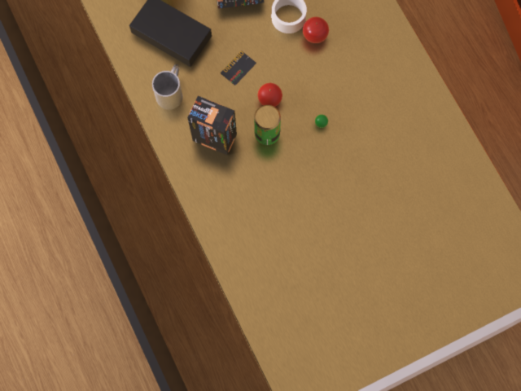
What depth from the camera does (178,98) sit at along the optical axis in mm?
2413

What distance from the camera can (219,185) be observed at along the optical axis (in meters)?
2.390

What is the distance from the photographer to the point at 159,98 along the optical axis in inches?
93.85

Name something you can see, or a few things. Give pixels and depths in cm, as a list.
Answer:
- can [267,125]: 230.4 cm

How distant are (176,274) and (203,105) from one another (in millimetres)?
920

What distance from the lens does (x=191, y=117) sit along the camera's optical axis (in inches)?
88.82

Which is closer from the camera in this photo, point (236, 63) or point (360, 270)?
point (360, 270)

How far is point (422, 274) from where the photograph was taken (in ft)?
7.625

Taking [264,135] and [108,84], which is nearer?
[264,135]

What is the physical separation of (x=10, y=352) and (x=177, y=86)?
110.6 cm

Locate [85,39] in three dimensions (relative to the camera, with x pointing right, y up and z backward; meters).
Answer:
(-0.609, 0.544, -3.271)

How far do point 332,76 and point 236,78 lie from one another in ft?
0.830

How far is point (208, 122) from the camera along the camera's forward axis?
2.252 m

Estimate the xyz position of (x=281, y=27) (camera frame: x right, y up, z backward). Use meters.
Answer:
(0.055, 0.444, -2.480)

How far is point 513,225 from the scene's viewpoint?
2357mm

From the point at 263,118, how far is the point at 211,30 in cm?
32.3

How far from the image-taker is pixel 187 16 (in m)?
2.468

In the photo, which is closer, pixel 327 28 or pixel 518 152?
pixel 327 28
